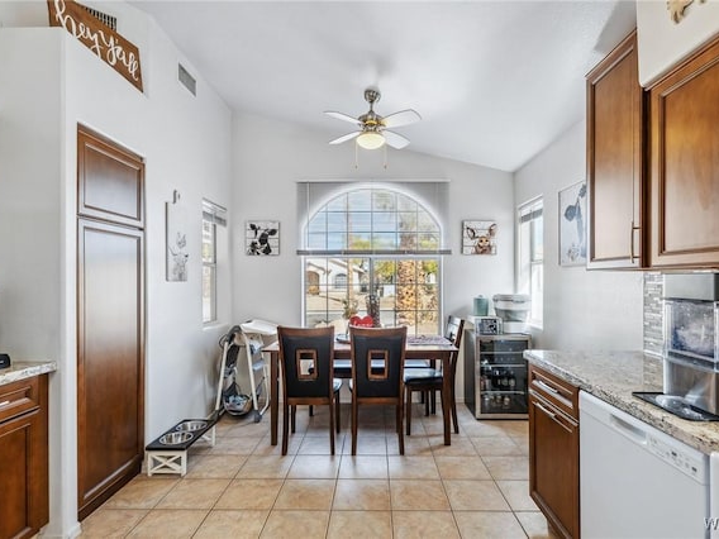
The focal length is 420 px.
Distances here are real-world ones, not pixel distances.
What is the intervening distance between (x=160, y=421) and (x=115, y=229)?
1.50 m

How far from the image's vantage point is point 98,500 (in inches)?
99.9

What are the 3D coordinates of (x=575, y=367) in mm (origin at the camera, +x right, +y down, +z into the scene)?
(1029, 467, 1993)

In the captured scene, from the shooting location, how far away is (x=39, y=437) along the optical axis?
84.5 inches

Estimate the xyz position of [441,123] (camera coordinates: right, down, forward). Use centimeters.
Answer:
(75, -134, 386)

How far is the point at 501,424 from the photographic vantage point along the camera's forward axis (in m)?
3.91

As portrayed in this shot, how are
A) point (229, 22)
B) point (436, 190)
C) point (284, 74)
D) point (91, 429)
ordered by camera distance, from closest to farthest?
point (91, 429) → point (229, 22) → point (284, 74) → point (436, 190)

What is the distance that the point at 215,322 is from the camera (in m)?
4.56

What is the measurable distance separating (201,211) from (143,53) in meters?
1.40

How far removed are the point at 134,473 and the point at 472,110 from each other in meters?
3.69

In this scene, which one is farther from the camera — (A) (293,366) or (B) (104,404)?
(A) (293,366)

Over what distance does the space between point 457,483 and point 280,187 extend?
3505 millimetres

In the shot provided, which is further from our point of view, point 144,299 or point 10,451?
point 144,299

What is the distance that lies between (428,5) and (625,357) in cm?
218

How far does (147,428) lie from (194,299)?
117 cm

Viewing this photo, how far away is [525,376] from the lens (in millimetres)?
4094

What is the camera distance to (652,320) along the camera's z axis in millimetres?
2343

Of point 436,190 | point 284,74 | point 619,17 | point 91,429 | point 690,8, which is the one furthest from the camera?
point 436,190

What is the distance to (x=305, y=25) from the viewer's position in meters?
2.85

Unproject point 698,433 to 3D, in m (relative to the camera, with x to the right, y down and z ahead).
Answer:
(0.95, 0.46, 1.16)

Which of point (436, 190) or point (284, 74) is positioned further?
point (436, 190)

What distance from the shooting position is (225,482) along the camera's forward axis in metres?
2.86

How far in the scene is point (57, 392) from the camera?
2.22 m
